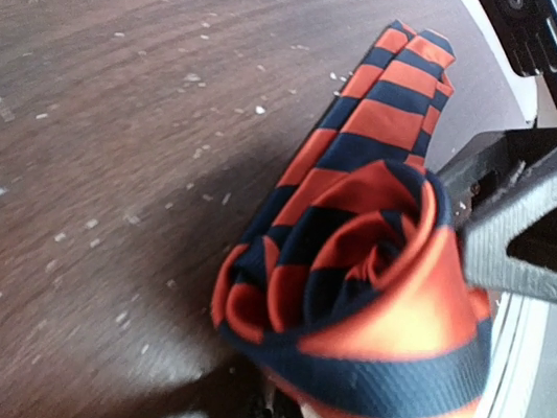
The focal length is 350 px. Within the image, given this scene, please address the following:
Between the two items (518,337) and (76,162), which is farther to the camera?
(518,337)

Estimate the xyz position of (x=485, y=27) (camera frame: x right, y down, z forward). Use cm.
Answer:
(33.9, -30.0, 45.8)

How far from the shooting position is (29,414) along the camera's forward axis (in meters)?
0.06

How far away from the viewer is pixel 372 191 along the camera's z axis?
0.308ft

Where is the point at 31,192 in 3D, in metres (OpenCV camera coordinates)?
(-0.063, -0.005, 0.074)

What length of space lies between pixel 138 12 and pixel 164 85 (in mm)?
33

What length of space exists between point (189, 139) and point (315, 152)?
0.05 m

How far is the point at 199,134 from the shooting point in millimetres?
109

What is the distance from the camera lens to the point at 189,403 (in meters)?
0.09

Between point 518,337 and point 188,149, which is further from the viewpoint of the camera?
point 518,337

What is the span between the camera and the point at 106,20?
0.318ft

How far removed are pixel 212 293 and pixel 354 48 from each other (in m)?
0.15

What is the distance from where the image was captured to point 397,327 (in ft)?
0.21

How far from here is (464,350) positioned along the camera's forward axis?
0.226ft

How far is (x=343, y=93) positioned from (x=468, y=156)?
6.5 cm

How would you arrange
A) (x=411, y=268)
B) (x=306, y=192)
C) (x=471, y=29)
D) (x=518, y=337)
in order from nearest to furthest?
(x=411, y=268) → (x=306, y=192) → (x=518, y=337) → (x=471, y=29)

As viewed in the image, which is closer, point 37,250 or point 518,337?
point 37,250

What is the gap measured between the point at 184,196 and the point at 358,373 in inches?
2.68

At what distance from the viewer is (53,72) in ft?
0.27

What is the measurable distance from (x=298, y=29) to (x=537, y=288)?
14.6 centimetres

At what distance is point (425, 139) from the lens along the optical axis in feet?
0.60

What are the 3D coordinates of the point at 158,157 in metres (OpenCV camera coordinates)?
(-0.035, -0.015, 0.099)

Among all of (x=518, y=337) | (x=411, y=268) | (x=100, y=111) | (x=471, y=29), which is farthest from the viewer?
(x=471, y=29)
